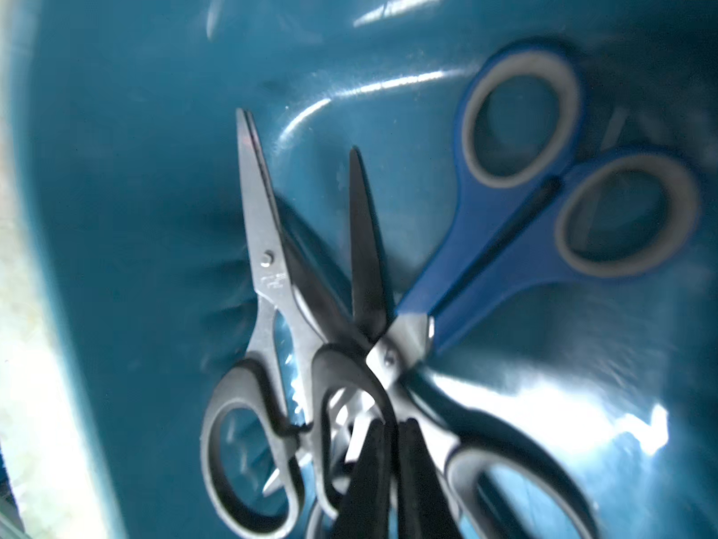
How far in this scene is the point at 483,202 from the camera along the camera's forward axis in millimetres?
86

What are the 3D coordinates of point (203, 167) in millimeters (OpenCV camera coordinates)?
(-44, -27, 89)

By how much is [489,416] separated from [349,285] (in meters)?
0.07

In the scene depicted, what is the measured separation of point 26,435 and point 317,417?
13.04 inches

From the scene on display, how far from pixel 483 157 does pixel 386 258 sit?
0.04 meters

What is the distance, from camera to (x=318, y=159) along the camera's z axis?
0.10 metres

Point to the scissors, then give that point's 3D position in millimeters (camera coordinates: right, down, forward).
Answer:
[360, 326], at (1, 19, 109)

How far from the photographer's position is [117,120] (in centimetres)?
7.1

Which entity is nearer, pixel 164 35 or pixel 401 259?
pixel 164 35

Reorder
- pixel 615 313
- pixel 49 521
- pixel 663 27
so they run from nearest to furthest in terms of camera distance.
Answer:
1. pixel 663 27
2. pixel 615 313
3. pixel 49 521

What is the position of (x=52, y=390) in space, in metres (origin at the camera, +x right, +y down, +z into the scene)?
(-0.220, 0.081, 0.237)

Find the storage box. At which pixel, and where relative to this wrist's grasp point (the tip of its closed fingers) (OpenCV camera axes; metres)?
(127,187), offset (-0.064, -0.068, -0.019)

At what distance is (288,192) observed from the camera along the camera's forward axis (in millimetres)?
113

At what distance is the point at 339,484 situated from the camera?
102mm

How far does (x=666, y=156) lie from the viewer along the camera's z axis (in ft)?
0.22

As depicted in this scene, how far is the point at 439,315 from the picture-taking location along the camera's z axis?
3.88 inches

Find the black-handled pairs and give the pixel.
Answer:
[267,289]

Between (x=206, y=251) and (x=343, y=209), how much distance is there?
0.04m

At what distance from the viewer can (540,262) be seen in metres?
0.08

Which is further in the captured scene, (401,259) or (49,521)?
(49,521)
